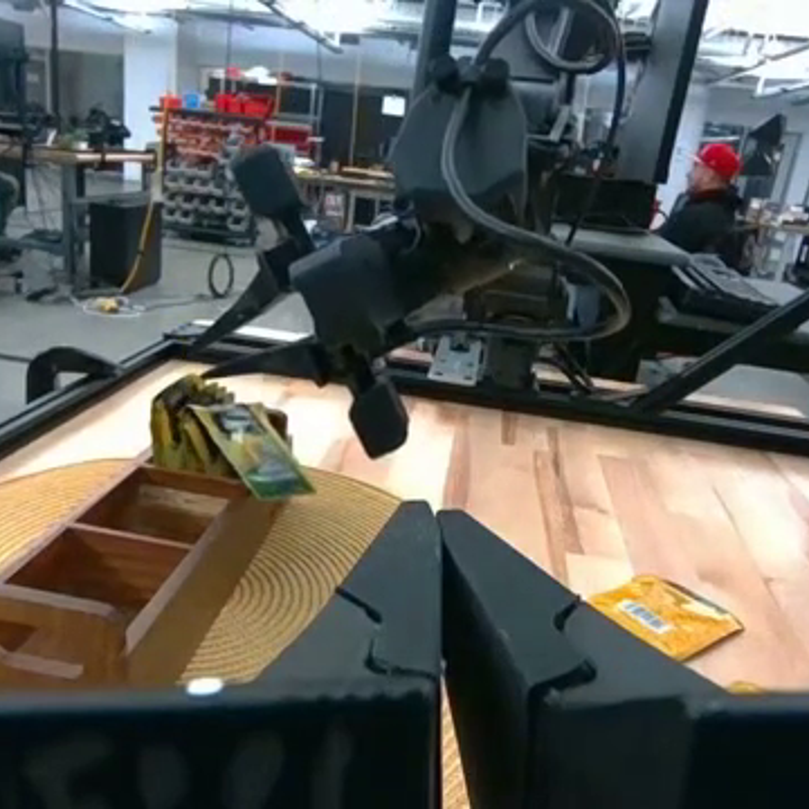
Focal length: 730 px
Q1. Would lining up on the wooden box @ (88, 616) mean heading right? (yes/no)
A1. No

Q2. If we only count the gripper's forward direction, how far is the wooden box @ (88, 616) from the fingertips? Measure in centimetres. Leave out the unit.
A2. 13.5

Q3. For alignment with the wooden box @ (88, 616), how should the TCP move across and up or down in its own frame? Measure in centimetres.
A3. 12.0 left, 11.2 down

